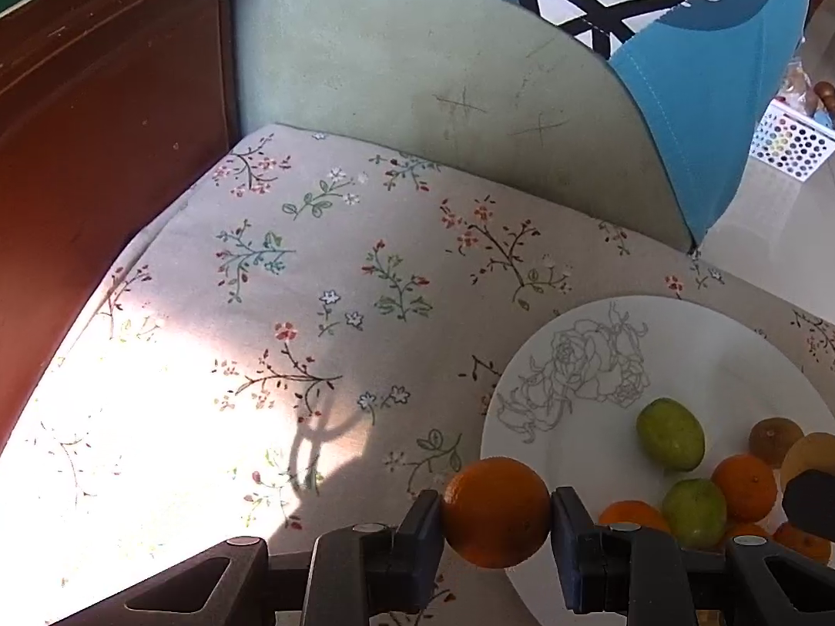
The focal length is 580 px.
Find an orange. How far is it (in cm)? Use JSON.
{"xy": [498, 505], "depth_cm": 13.9}
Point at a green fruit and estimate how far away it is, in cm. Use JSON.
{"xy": [669, 432], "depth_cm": 24.8}
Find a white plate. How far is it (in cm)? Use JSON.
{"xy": [571, 393], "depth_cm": 27.0}
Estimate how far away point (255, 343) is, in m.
0.257
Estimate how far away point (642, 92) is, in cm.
27.0
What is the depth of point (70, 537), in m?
0.188
